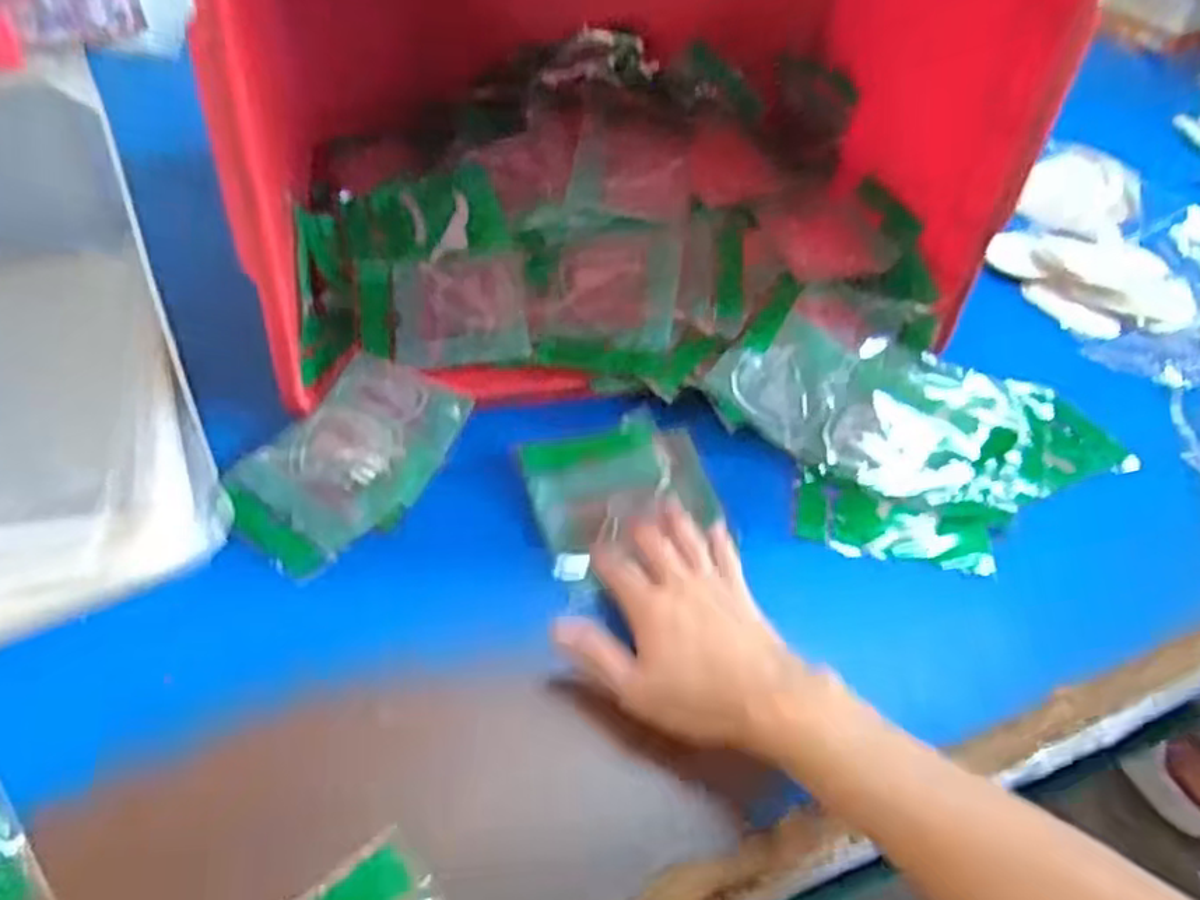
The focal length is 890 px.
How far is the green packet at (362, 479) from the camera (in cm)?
62.8
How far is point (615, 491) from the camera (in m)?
0.624
